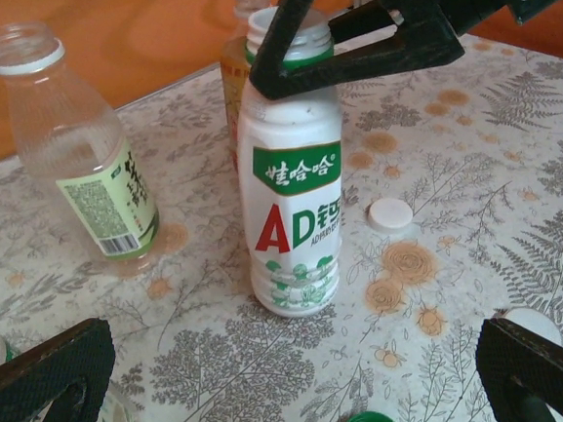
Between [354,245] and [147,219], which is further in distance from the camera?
[354,245]

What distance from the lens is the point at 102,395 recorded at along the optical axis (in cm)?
9.3

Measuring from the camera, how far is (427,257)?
0.325m

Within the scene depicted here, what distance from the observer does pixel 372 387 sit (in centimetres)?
25.5

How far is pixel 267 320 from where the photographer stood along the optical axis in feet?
0.972

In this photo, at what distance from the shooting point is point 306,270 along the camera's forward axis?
0.780 ft

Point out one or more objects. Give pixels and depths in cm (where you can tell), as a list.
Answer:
- white cap [389,214]: 34.8 cm
- clear green-label bottle [83,160]

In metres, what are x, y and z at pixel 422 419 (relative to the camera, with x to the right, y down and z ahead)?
(0.090, 0.132, 0.239)

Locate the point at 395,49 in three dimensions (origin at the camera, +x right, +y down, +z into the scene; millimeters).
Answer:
(41, -58, 134)

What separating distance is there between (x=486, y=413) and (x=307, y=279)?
0.141m

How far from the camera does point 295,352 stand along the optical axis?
0.907 feet

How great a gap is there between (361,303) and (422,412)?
0.085 m

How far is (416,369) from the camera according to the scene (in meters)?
0.261

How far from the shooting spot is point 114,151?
263 millimetres

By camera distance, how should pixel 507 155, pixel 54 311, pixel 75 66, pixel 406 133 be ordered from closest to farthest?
pixel 54 311 < pixel 507 155 < pixel 406 133 < pixel 75 66

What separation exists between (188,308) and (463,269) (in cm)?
22.9

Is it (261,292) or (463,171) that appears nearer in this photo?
(261,292)

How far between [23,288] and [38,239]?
0.059 metres
